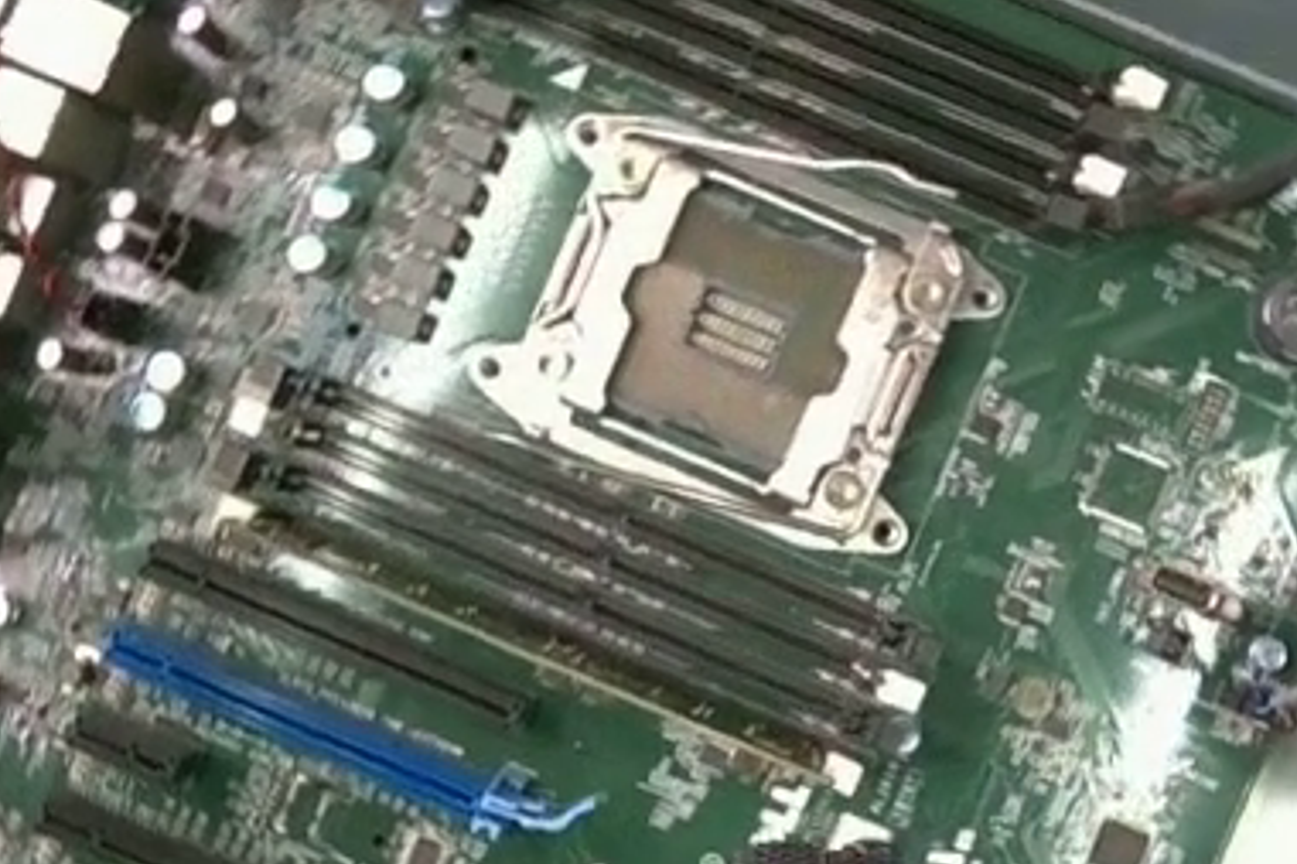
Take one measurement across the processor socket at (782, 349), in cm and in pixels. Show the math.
Physical size ≈ 8.4 cm
Edges: (557, 259), (912, 401)
Size in pixels = √((912 − 557)² + (401 − 259)²) = 382 px
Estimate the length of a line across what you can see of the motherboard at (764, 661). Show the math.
Physical size ≈ 28.9 cm
Edges: (24, 379), (1226, 838)
Size in pixels = √((1226 − 24)² + (838 − 379)²) = 1287 px
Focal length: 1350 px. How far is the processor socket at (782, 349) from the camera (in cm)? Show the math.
Depth = focal length × physical size / size in pixels = 1350 × 8.4 / 382 = 29.7 cm
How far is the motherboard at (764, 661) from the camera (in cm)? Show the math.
Depth = focal length × physical size / size in pixels = 1350 × 28.9 / 1287 = 30.3 cm
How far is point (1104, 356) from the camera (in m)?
0.30
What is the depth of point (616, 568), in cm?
29.5
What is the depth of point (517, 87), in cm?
30.1
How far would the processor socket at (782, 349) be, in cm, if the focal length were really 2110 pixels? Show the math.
Depth = focal length × physical size / size in pixels = 2110 × 8.4 / 382 = 46.4 cm
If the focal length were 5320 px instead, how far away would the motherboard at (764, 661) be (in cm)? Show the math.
Depth = focal length × physical size / size in pixels = 5320 × 28.9 / 1287 = 119.5 cm
